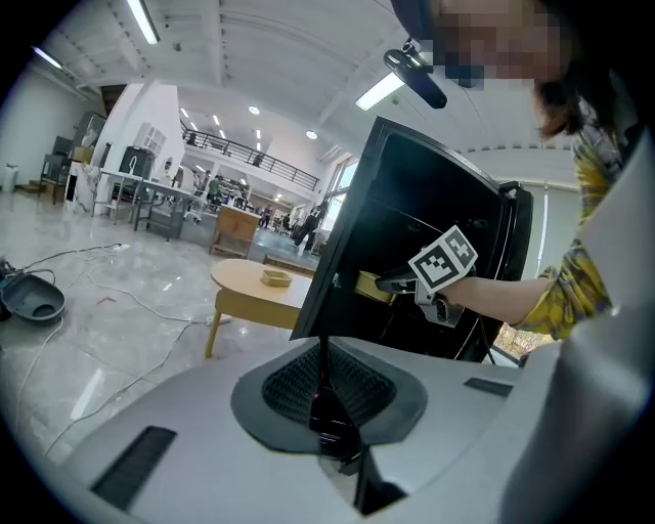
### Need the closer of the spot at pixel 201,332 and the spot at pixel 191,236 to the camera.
The spot at pixel 201,332

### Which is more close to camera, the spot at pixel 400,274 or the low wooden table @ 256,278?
The spot at pixel 400,274

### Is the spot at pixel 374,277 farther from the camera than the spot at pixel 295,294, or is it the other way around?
The spot at pixel 295,294

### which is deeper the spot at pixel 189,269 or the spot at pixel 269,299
The spot at pixel 189,269

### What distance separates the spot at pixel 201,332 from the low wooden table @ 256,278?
21.1 inches

